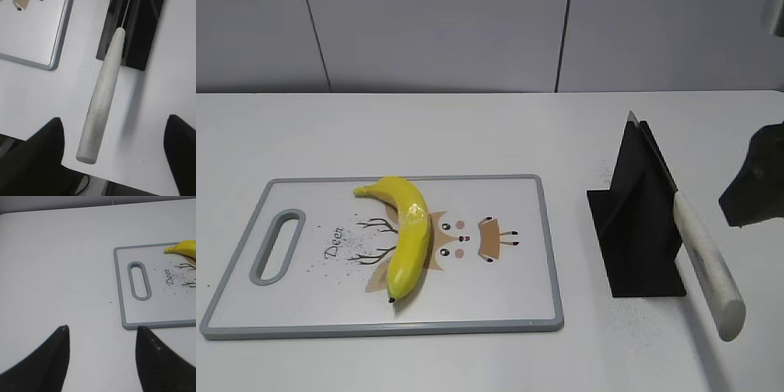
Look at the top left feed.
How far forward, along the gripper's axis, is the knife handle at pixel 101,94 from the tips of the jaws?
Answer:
approximately 5.4 centimeters
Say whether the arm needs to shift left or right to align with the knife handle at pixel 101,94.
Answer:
left
